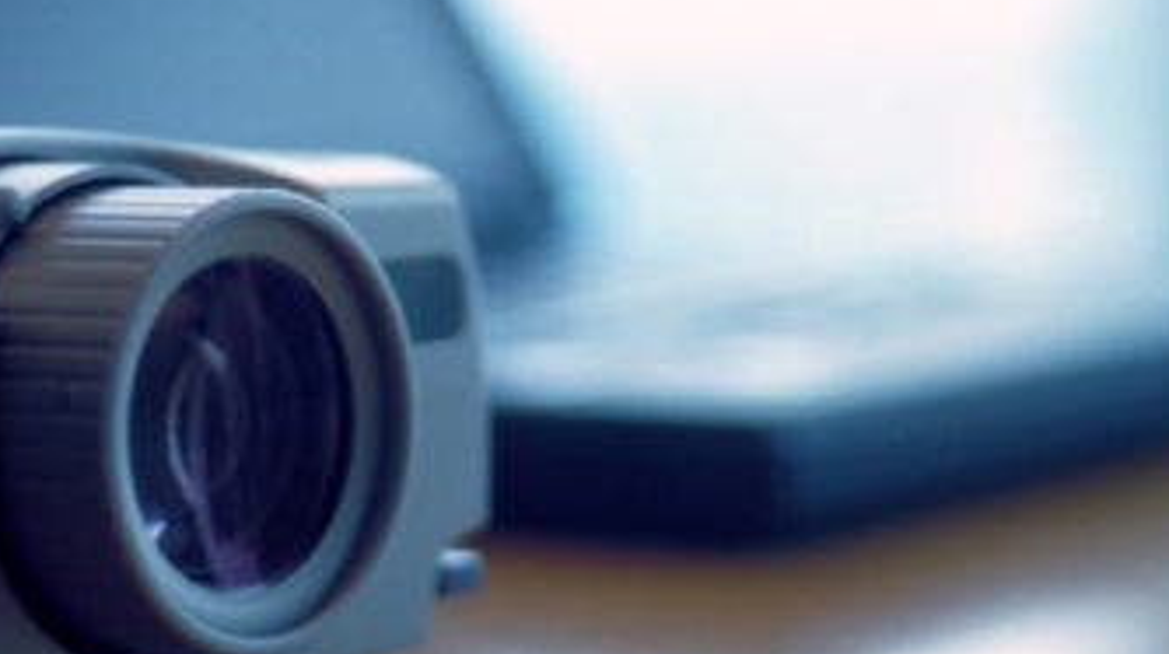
Query: Given 100 centimetres, is the spot at (785, 508) nearer the camera than that? True or false?
Result: True
Query: Find the distance between the spot at (211, 470) and the lens glass near (239, 424).
Result: Approximately 0.8 centimetres.
Query: Along the viewing direction, how far away is the lens glass?
Result: That's 52.8 centimetres.
Query: How much distance separates the camera from the focus ring near (75, 407)?
Result: Around 48.7 centimetres.
Query: Depth estimate for the projector lens near (190, 417), please.
Result: 52.1 centimetres, roughly.
